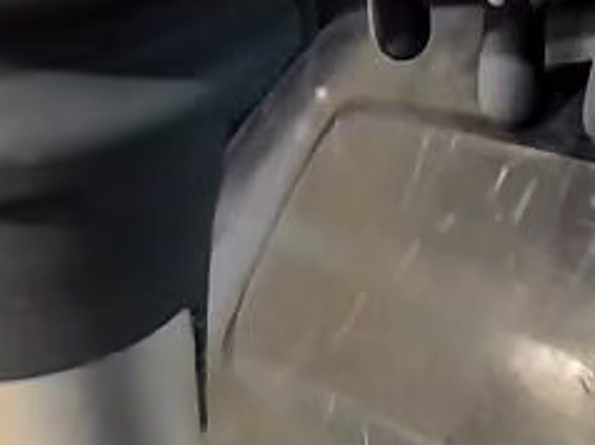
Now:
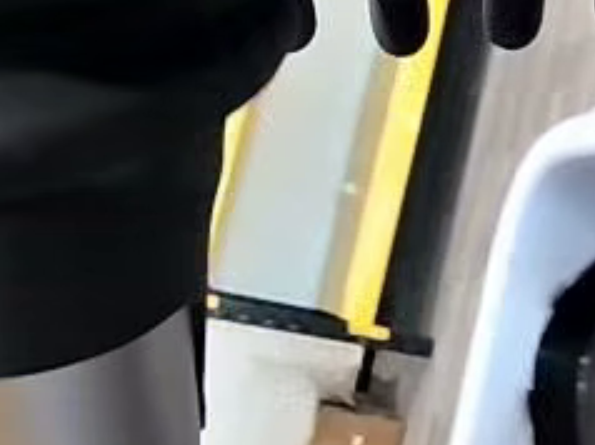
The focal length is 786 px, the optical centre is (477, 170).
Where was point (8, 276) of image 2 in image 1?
on the gripper
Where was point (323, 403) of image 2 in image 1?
out of view
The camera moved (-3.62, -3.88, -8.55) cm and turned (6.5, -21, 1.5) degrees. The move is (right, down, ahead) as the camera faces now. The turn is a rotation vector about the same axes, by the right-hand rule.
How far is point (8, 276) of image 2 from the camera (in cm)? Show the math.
In image 1: it moves with the camera, so can't triangulate
Depth ≈ 6.0 cm
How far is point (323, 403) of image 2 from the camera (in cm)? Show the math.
In image 1: out of view, so can't triangulate
Depth ≈ 132.5 cm
